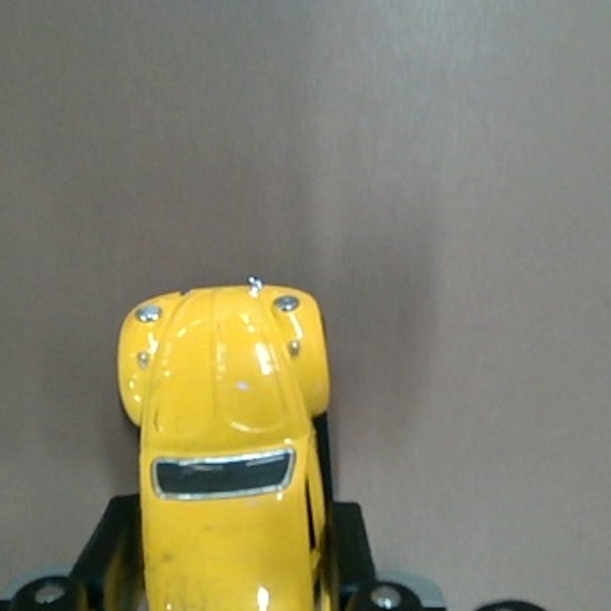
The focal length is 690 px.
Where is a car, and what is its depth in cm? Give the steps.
Position in the image: (222, 365)
Edge pixels: (141, 502), (326, 492)
Apparent span = sqrt((326 - 141)**2 + (502 - 492)**2) = 185 px
Physical span ~ 3.7 cm
Depth = focal length * physical span / apparent span = 690 * 3.7 / 185 = 13.8 cm
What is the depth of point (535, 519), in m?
0.173
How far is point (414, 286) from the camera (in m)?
0.170
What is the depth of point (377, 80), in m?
0.168
